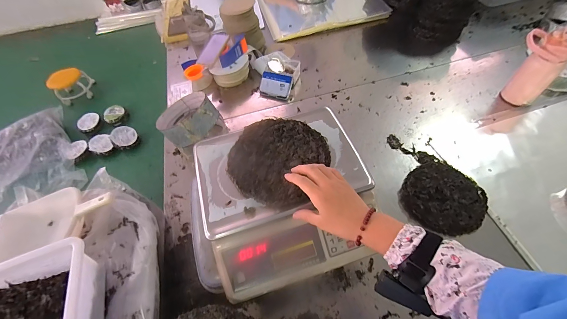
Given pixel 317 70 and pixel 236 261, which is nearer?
pixel 236 261

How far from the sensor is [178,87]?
1.054 m

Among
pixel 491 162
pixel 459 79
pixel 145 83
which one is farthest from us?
pixel 145 83

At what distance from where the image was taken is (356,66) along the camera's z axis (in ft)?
3.824

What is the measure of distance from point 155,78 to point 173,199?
185.1 centimetres

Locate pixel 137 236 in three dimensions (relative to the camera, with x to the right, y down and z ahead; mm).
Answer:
(-338, 178, 612)

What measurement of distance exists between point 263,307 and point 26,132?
85.92 inches

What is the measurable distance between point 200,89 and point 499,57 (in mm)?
1315

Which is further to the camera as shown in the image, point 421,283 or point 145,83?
point 145,83

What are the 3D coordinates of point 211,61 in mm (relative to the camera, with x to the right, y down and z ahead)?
(-286, -392, 1057)

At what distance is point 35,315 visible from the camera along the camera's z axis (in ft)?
1.564

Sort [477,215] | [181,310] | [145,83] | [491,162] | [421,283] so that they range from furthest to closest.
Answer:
[145,83]
[491,162]
[477,215]
[181,310]
[421,283]

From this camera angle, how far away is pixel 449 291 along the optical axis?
0.293m

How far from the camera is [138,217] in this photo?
639 millimetres

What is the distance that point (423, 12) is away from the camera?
1.220m

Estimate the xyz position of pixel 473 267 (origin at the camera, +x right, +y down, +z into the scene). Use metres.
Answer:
(0.208, 0.118, 0.290)

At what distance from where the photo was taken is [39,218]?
65.6 centimetres

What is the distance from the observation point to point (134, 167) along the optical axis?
181.1 cm

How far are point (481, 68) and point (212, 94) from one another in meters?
1.161

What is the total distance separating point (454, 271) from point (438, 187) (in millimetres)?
549

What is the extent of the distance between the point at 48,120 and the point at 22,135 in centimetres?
17.9

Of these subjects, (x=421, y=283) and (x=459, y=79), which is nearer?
(x=421, y=283)

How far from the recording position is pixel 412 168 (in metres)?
0.832
